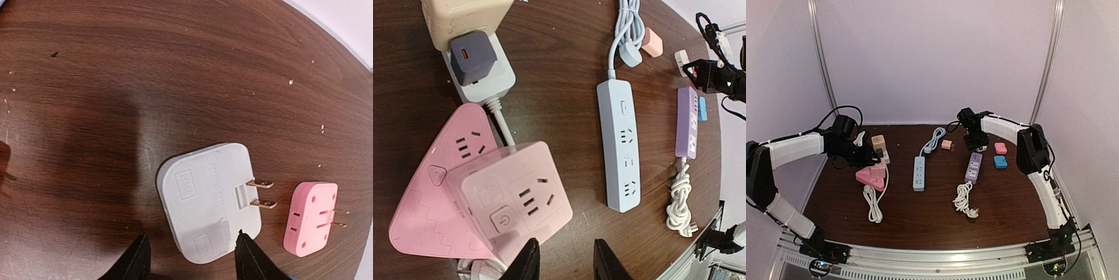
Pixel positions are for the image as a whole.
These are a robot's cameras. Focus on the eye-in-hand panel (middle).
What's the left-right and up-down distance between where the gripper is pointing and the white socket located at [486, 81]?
6.9 centimeters to the left; 7.3 centimeters up
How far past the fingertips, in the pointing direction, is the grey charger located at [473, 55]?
6.7 centimeters
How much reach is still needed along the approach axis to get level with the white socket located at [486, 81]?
9.8 centimeters
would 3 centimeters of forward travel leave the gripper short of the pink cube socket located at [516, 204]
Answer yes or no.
no
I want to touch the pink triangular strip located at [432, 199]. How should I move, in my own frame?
10.1 centimeters to the left; 0.1 centimeters up; 2.9 centimeters forward
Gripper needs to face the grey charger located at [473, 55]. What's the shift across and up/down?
6.5 centimeters to the left; 9.6 centimeters up
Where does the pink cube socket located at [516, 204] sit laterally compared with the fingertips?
2.8 centimeters to the left
